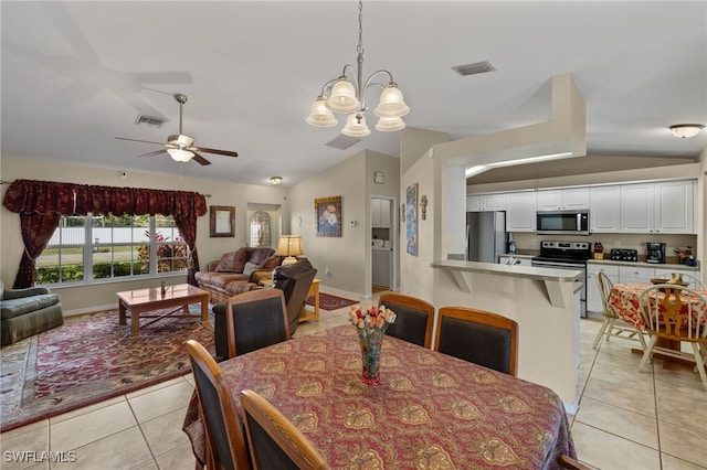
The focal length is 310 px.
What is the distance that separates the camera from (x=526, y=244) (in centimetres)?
564

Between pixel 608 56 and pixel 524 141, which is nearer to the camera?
pixel 608 56

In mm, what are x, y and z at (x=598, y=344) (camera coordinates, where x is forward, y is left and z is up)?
(3512, -2813, -1264)

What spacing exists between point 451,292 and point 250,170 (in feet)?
14.9

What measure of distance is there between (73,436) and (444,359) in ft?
8.28

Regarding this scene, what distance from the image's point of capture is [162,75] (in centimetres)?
282

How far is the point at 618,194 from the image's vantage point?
4.52m

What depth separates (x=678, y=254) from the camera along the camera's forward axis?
13.9 feet

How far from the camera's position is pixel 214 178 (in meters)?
6.23

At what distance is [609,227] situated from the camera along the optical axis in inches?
181

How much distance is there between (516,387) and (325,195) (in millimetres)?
5608

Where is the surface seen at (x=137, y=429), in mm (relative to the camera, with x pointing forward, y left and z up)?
(2145, 1516, -1369)

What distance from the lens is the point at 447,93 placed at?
10.0 feet

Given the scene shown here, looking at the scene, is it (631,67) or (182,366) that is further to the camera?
(182,366)

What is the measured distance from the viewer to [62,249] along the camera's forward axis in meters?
4.90

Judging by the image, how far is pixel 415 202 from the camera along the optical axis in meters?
4.05

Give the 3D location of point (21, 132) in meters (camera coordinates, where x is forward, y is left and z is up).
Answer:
(3.69, 4.01, 1.23)

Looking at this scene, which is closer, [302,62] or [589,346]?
[302,62]

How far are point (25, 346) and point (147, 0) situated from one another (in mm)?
4055

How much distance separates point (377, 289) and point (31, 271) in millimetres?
5681

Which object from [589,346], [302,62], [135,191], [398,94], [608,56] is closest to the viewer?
[398,94]

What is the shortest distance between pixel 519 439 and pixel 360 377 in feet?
2.15

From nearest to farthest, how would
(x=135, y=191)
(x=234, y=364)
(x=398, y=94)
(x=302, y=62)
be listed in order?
1. (x=234, y=364)
2. (x=398, y=94)
3. (x=302, y=62)
4. (x=135, y=191)
